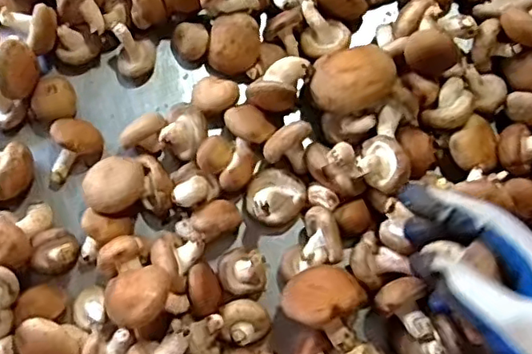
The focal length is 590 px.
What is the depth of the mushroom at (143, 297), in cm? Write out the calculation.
Endpoints: (104, 292), (171, 292)
Physical span ≈ 4.5 cm
Span in pixels = 171 − 104 = 67 px
Depth = focal length × physical span / span in pixels = 590 × 4.5 / 67 = 39.6 cm
